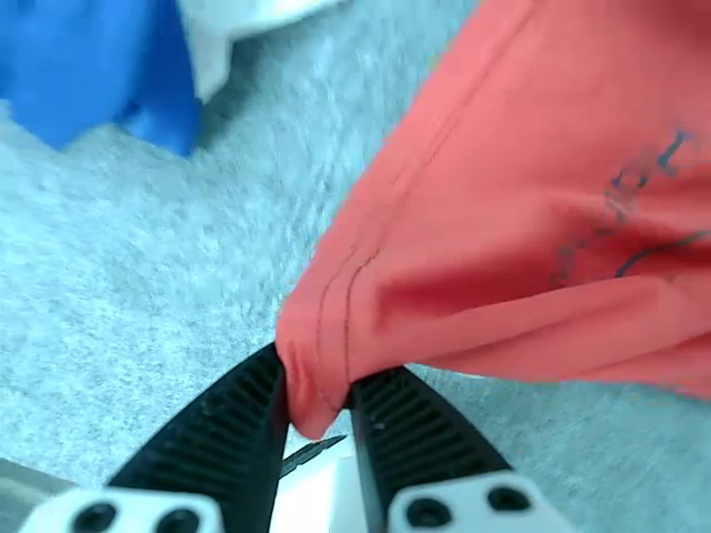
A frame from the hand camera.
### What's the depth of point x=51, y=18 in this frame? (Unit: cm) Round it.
13 centimeters.

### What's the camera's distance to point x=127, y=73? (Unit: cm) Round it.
14 centimeters.

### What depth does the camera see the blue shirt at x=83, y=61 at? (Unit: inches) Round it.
5 inches.

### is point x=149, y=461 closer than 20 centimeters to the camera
Yep.

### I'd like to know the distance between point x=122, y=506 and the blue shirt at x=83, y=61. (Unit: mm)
118 millimeters.

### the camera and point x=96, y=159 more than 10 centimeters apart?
Yep.

